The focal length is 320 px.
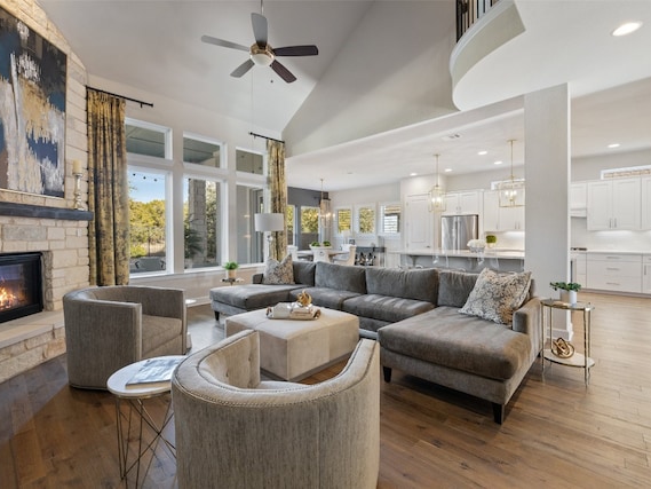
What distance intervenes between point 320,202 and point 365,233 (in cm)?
198

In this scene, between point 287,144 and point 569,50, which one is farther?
point 287,144

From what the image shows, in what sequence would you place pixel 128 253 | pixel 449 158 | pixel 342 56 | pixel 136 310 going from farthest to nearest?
pixel 449 158, pixel 342 56, pixel 128 253, pixel 136 310

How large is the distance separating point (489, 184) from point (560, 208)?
5.05 meters

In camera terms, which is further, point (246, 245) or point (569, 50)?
point (246, 245)

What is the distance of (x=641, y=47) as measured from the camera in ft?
9.34

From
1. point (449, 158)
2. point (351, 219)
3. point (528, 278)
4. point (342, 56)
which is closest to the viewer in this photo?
point (528, 278)

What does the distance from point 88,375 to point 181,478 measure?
1958 millimetres

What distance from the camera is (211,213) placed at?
20.3 feet

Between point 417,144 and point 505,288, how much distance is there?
3.73 metres

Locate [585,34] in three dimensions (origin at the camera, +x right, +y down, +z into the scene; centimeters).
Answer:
(214, -173, 268)

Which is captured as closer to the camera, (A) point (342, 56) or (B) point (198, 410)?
(B) point (198, 410)

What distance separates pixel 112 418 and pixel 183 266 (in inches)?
147

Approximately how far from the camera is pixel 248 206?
7.05 metres

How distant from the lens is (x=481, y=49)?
3060 millimetres

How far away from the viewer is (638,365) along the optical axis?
3025mm

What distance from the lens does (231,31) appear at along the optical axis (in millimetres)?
4652

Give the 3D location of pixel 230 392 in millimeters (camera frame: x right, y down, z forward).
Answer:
(-304, 471, 1016)

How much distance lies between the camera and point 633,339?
3773 millimetres

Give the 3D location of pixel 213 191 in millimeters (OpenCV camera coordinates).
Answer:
(-2200, -1032, 6217)

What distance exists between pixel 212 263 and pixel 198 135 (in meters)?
2.41

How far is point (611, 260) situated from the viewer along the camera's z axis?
6.41 meters

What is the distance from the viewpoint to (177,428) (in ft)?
3.55
